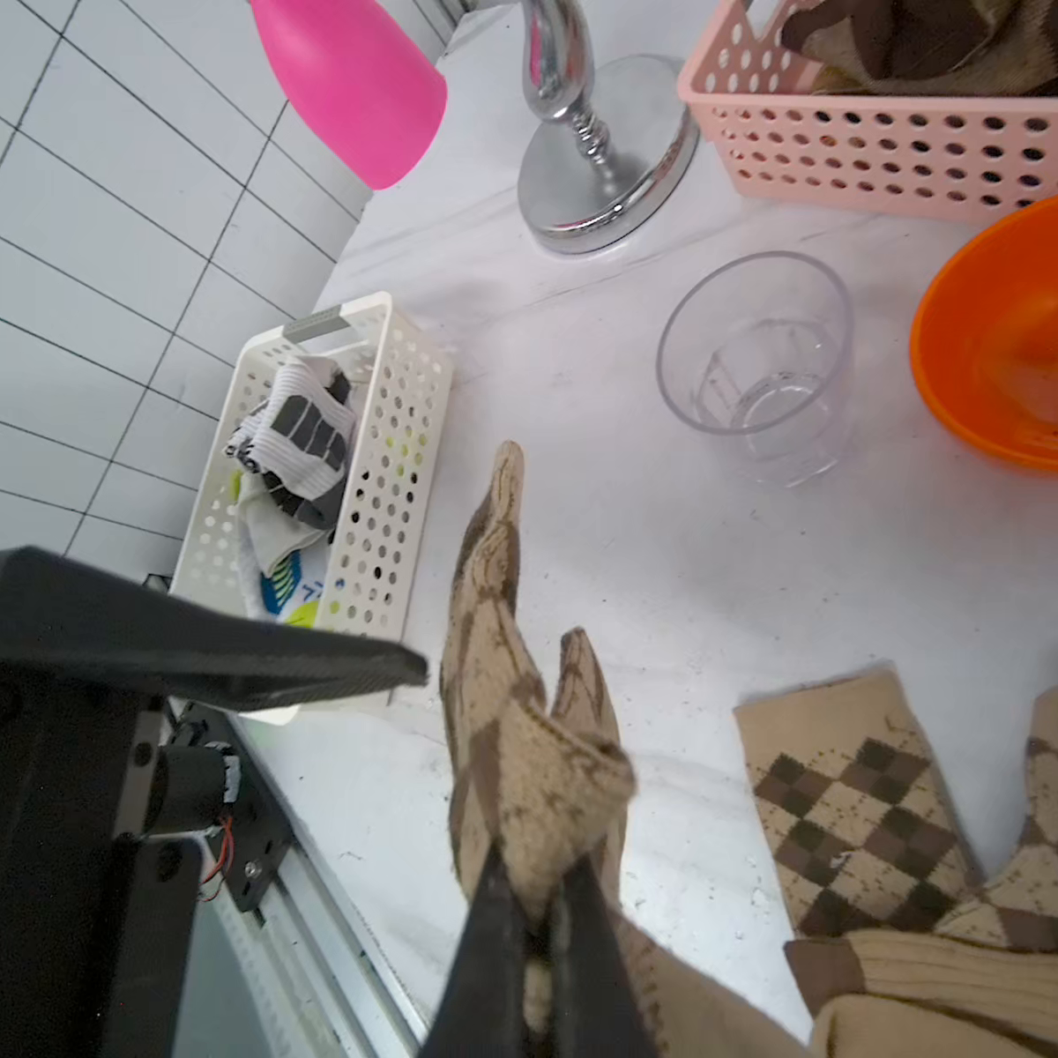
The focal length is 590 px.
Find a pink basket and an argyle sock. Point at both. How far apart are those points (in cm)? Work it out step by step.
Pink basket: pixel (955, 160), depth ≈ 27.1 cm
Argyle sock: pixel (872, 857), depth ≈ 25.8 cm
Offset across the image ≈ 29.5 cm
Depth offset = 27.1 − 25.8 = 1.3 cm
Total distance = √(offset across the image² + depth offset²) = √(29.5² + 1.3²) = 29.5 cm
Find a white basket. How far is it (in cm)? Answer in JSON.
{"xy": [396, 365], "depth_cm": 43.8}
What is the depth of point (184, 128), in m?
0.58
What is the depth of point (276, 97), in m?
0.62
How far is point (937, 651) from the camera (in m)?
0.27
